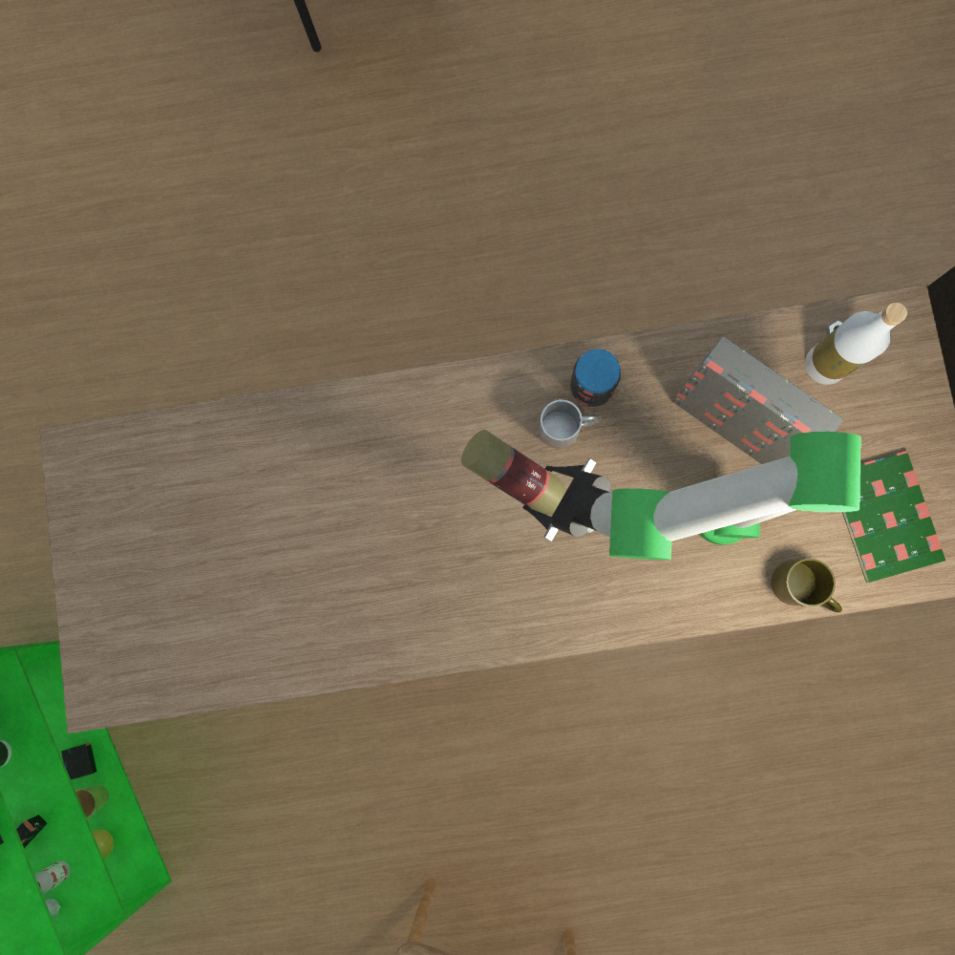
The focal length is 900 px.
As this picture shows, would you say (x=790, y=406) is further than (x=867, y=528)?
No

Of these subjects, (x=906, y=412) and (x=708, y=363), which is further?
(x=906, y=412)

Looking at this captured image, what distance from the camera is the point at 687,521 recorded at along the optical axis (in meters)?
1.015

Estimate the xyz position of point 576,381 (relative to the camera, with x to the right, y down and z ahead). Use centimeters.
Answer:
(16.8, -16.3, 152.6)

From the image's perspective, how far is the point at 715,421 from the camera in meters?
1.546

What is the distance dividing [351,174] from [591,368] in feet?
4.693

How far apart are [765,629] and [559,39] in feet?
5.897

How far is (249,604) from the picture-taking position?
1.602 metres

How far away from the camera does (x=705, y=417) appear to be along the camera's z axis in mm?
1566

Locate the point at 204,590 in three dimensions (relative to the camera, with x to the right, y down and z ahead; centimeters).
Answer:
(-48.9, 20.3, 160.9)

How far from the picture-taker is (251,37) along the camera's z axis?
8.828ft

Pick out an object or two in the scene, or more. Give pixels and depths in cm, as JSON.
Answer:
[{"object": "box", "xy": [751, 403], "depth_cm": 135.4}, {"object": "bottle", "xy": [853, 344], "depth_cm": 140.9}]

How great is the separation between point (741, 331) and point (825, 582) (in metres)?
0.466

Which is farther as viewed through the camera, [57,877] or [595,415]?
[57,877]

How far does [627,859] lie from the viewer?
92.61 inches

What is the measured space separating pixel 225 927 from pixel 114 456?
1434 mm

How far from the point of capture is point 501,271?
2565mm

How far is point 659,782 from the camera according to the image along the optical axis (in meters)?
2.372
